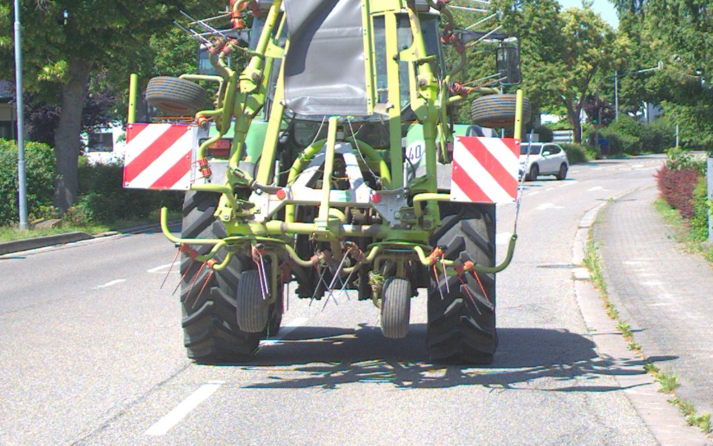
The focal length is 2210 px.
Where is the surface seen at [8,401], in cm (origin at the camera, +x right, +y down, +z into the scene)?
(-222, 113, 1418)

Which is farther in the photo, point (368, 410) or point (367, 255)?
point (367, 255)

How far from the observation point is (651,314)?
72.0 feet

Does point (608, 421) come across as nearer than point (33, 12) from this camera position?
Yes

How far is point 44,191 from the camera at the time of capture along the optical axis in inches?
1586

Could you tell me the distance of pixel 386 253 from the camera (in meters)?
14.1

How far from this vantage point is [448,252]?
51.6ft

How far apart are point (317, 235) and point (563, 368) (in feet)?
10.0

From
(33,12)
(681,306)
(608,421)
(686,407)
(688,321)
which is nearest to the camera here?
(608,421)

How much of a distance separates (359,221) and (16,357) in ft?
10.1

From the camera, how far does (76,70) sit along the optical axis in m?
41.3

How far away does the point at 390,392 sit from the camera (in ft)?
48.3

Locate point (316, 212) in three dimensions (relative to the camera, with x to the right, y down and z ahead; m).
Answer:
(-0.26, -0.07, 14.38)

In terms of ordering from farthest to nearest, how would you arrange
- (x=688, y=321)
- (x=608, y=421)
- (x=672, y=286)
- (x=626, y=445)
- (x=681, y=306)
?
1. (x=672, y=286)
2. (x=681, y=306)
3. (x=688, y=321)
4. (x=608, y=421)
5. (x=626, y=445)

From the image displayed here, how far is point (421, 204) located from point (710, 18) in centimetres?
2314

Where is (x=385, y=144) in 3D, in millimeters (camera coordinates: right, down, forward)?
(212, -573, 16244)

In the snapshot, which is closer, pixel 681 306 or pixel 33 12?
pixel 681 306

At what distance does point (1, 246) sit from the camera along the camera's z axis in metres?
33.5

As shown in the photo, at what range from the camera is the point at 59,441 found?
12.2 meters

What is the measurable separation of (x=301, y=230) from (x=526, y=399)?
183cm

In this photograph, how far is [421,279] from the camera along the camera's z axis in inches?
577

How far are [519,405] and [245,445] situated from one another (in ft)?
8.12

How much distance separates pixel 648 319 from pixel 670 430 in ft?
27.5
